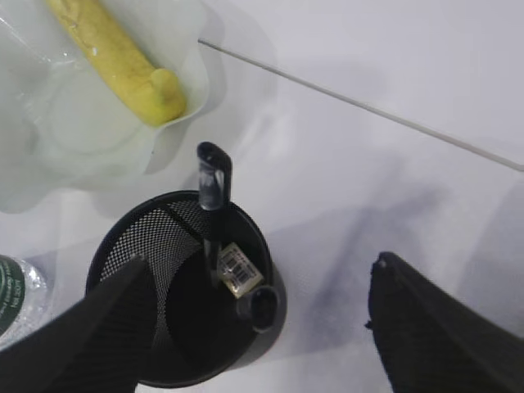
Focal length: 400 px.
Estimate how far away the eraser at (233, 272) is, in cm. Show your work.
True size ≈ 2.1 cm
Opposite edges: (223, 281), (249, 260)
Size in the image = sqrt((249 - 223)^2 + (281 - 260)^2) = 33 px
Depth = focal length * true size / size in the image = 400 * 2.1 / 33 = 25.5 cm
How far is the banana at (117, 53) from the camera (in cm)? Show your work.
True size ≈ 3.9 cm
Opposite edges: (98, 73), (132, 39)
Size in the image = sqrt((132 - 98)^2 + (73 - 39)^2) = 48 px
Depth = focal length * true size / size in the image = 400 * 3.9 / 48 = 32.5 cm
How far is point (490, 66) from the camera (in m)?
0.304
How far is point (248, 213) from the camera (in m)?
0.291
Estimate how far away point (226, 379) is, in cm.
25.1
